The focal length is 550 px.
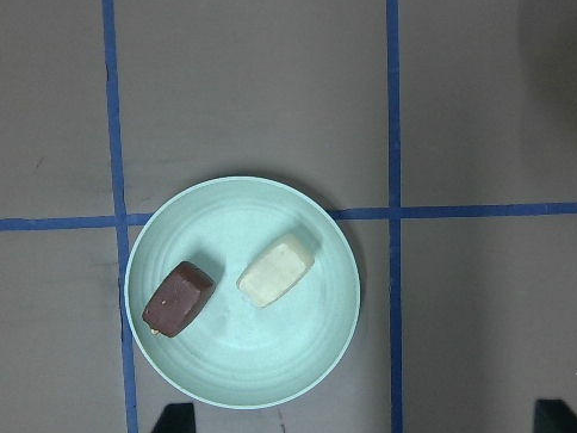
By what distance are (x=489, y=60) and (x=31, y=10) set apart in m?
0.397

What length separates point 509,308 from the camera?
47.7cm

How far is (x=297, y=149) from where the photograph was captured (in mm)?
481

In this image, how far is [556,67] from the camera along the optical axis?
1.490 ft

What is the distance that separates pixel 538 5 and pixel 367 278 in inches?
10.76

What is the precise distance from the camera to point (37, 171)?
0.503 m

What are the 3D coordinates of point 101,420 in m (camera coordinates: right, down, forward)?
(-0.172, 0.189, 0.521)

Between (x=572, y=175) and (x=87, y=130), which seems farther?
(x=87, y=130)

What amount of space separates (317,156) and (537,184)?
0.627ft

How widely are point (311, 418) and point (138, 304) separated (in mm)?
186

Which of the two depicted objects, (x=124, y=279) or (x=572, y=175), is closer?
(x=572, y=175)

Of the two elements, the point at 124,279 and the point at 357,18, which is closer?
the point at 357,18

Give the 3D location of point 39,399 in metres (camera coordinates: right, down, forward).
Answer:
(-0.230, 0.169, 0.524)

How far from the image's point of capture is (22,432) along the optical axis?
1.736 feet

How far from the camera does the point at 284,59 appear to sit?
1.557 feet

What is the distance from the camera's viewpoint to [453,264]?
18.83 inches

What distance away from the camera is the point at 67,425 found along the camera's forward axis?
0.525 m

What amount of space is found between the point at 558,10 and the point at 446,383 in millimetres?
337

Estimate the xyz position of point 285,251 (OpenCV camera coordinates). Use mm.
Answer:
(-2, 28, 444)

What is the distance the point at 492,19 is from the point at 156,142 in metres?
0.307

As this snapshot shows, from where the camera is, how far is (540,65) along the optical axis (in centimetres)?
45.5
